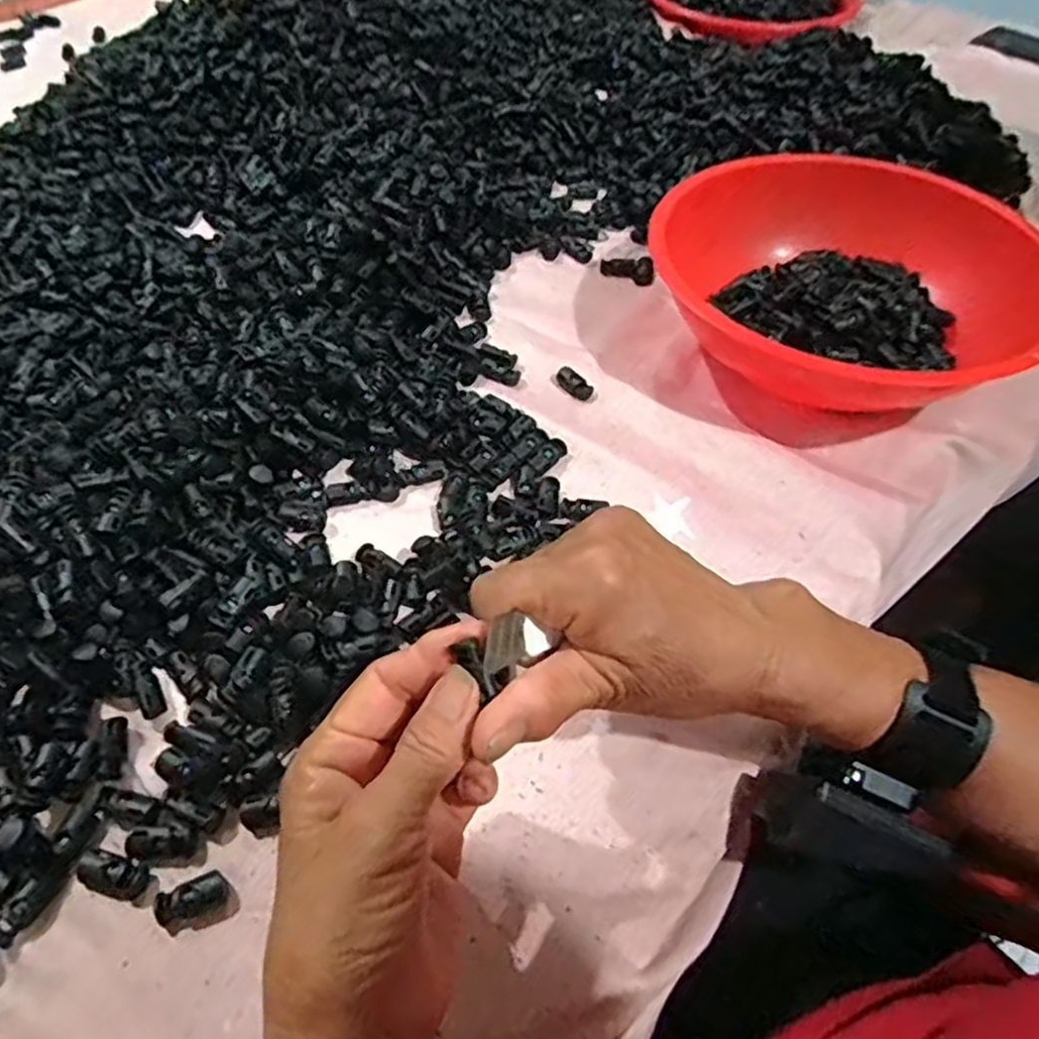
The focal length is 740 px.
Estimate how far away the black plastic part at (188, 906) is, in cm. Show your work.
Opposite edges: (156, 920), (232, 887)
Physical span: about 3.4 cm
Span in the image = sqrt((232 - 156)^2 + (920 - 887)^2) = 83 px
Depth = focal length * physical span / span in the image = 740 * 3.4 / 83 = 30.3 cm
